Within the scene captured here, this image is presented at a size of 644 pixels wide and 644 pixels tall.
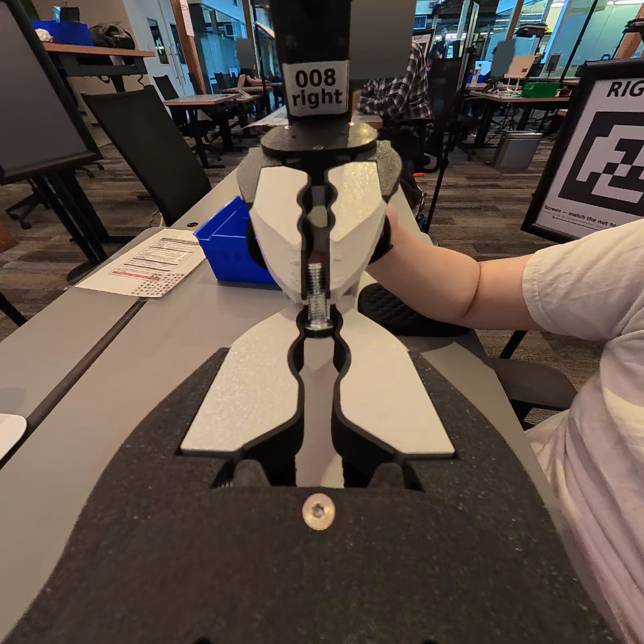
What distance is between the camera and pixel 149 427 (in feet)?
0.22

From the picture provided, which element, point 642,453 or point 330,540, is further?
point 642,453

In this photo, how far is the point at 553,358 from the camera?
1305 millimetres

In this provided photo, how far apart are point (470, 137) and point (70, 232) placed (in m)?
5.62

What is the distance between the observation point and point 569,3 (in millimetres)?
4217

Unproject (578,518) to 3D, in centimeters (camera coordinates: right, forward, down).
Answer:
(24.3, 25.5, 18.6)

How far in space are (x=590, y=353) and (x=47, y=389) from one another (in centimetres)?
194.0

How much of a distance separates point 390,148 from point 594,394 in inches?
13.21

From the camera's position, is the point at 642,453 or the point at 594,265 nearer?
the point at 642,453

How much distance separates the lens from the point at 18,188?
3.39 m

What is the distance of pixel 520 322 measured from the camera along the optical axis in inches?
13.94

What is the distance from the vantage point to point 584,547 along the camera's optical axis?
243 mm

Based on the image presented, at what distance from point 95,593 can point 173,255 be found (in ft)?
2.29

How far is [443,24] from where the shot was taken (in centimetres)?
487.5

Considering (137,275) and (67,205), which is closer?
(137,275)

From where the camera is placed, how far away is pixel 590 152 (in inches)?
20.85

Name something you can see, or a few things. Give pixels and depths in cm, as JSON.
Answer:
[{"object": "grey table", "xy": [154, 362], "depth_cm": 39.7}, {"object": "white label", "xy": [316, 87], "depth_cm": 16.6}, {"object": "printed sheet", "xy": [146, 261], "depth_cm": 61.0}, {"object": "framed sign", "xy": [599, 157], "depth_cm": 52.0}]

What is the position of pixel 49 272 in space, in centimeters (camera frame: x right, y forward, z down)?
(-196.1, 194.2, -35.8)
